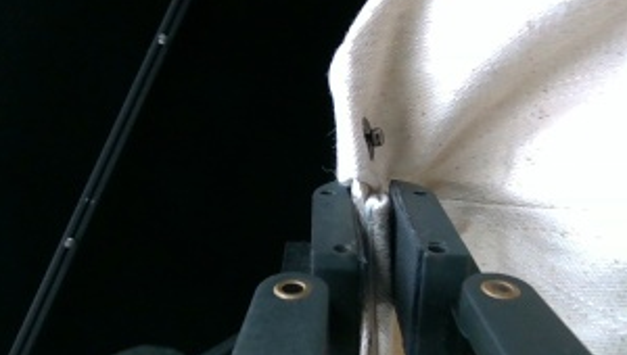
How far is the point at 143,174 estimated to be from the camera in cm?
118.3

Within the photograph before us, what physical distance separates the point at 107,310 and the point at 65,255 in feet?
0.556

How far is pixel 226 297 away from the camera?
1.253m

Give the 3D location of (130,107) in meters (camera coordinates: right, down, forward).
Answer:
(-0.457, -0.175, 1.160)

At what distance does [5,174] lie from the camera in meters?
1.069

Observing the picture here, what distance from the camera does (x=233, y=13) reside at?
4.133 ft

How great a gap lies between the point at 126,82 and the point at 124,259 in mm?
449

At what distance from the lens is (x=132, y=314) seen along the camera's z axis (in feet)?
3.837

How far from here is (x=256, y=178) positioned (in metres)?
1.281

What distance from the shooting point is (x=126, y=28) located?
116.0 cm

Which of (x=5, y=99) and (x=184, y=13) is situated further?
(x=184, y=13)

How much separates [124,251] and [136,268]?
0.053 meters

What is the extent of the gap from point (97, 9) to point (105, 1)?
0.098 feet

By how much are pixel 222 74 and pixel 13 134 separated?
51.5 cm

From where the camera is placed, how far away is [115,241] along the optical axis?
3.803 ft

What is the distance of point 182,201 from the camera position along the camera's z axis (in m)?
1.216

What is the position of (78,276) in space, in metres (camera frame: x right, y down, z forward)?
(-0.577, 0.245, 1.128)

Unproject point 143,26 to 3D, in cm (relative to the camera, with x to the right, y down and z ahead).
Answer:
(-43.1, -38.4, 117.5)

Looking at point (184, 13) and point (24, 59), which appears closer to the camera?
point (24, 59)

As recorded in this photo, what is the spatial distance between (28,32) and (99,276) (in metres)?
0.601
